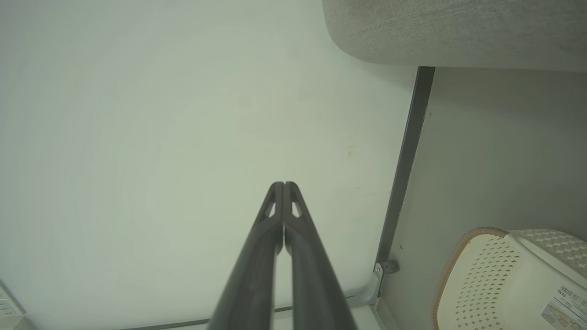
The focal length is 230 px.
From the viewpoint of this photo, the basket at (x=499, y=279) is 44.0 centimetres away.
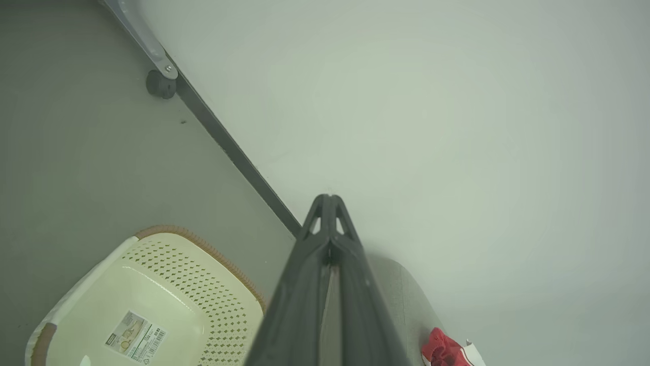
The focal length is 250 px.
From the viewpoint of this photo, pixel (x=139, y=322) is 40.8 centimetres away.
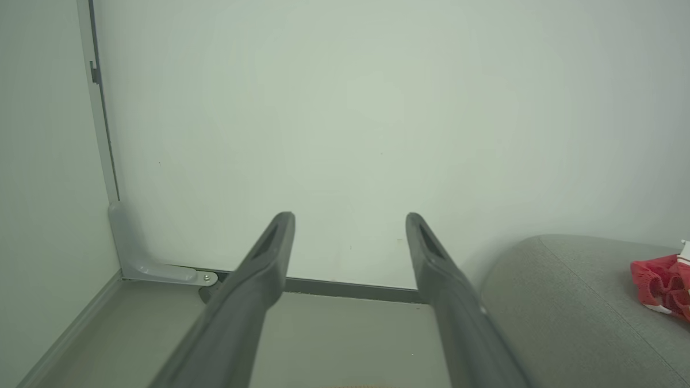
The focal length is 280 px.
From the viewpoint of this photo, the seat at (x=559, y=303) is 50.9 centimetres away.
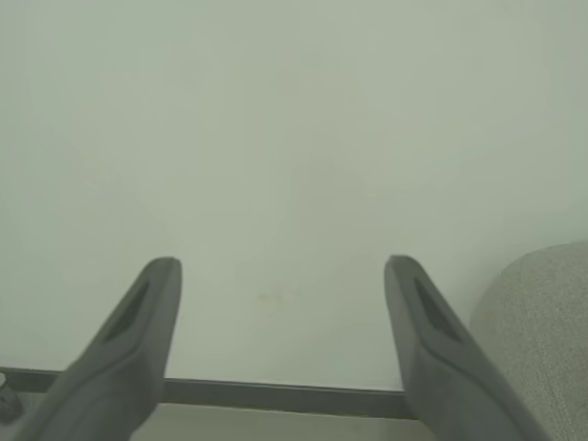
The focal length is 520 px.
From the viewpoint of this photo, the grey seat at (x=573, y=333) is 35.6 centimetres away.
